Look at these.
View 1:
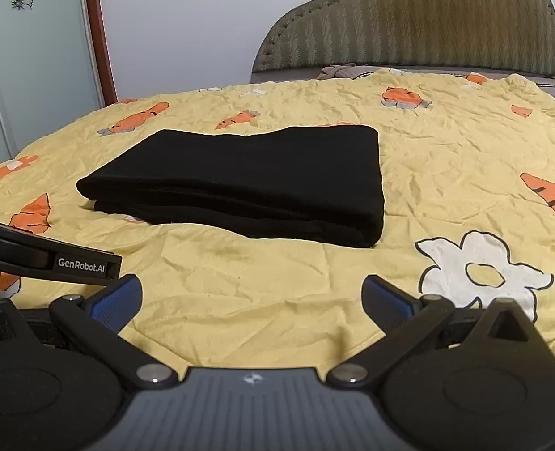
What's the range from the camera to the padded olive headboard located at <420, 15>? 47.8 inches
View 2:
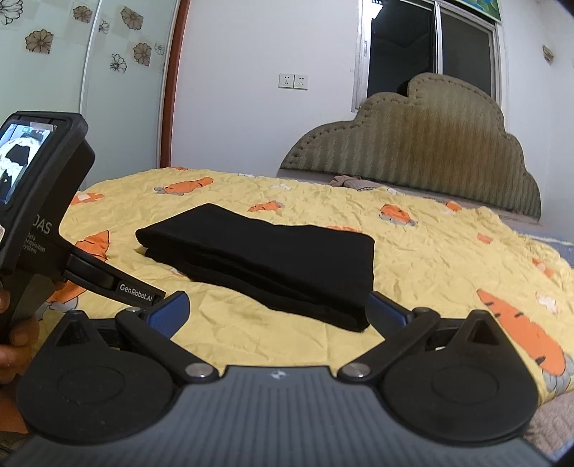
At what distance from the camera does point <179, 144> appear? 61.9 inches
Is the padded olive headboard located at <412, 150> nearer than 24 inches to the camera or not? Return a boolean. false
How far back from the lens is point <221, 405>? 1.8 inches
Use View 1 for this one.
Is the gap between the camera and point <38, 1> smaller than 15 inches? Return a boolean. false
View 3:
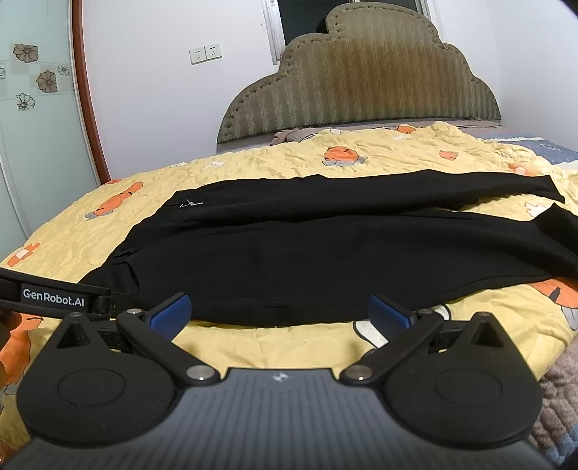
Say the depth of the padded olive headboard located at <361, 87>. 52.3 inches
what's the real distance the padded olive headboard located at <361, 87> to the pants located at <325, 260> 56.1 inches
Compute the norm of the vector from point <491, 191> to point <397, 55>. 55.8 inches
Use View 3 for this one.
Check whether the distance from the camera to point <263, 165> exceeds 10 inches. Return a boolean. true
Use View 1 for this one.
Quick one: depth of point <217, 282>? 8.6 inches
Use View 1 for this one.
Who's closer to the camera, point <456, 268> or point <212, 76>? point <456, 268>
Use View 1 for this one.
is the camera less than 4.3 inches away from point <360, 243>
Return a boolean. false
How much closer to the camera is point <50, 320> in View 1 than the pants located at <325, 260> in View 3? 7.2 inches
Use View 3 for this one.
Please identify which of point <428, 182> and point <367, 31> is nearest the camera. point <428, 182>
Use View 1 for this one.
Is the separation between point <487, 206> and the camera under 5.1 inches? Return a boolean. false
